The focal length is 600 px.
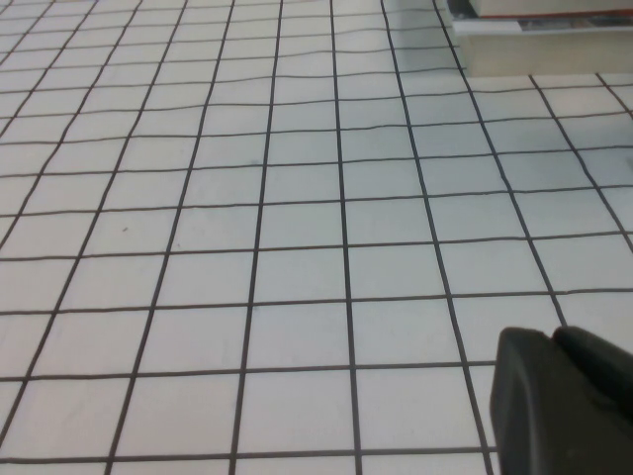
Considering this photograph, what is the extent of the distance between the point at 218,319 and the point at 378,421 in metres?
0.103

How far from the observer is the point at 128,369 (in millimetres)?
295

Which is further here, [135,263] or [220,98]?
[220,98]

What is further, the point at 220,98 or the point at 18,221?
the point at 220,98

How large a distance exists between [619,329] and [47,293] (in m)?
0.298

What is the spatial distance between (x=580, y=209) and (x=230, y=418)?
0.229m

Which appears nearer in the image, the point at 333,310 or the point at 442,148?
the point at 333,310

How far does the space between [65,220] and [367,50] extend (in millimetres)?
295

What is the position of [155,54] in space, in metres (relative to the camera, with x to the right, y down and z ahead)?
(-0.153, -0.177, 0.569)

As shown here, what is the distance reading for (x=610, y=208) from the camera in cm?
35.1

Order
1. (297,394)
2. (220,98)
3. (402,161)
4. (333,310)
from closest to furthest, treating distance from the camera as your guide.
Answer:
(297,394), (333,310), (402,161), (220,98)

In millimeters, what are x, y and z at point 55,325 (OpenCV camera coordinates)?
(-140, 44, 324)

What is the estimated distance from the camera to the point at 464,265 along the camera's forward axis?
32.4 centimetres

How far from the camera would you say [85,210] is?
0.398 meters

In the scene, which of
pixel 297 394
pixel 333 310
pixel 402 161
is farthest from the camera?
pixel 402 161

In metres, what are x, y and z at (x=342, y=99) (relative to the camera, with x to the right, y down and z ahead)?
(0.019, -0.113, 0.474)

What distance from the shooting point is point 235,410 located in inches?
10.64

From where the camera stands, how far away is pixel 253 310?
31.6cm

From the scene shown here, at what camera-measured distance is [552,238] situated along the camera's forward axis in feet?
1.093

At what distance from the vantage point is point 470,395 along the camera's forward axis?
263 millimetres

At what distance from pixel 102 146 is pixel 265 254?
187 millimetres

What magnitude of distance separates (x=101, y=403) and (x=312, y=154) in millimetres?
216

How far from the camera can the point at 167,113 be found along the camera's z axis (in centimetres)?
48.4
